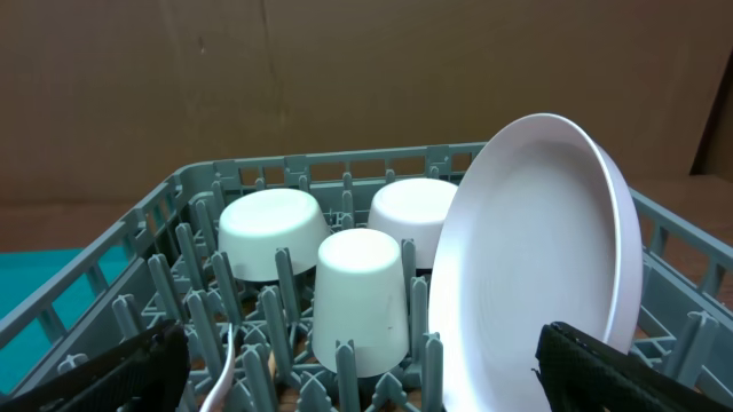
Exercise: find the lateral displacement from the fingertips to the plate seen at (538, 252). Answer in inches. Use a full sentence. The horizontal offset in the image from the tool tip to the plate seen at (538, 252) is 4.1 inches to the right.
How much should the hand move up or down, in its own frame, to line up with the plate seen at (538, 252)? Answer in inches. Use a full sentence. In the tool frame, the vertical correction needed to align with the plate seen at (538, 252) is 1.9 inches down.
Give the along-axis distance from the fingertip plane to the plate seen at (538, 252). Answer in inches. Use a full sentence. Counting only the direction the gripper points, the plate seen at (538, 252) is ahead of the jaw tips by 4.7 inches.
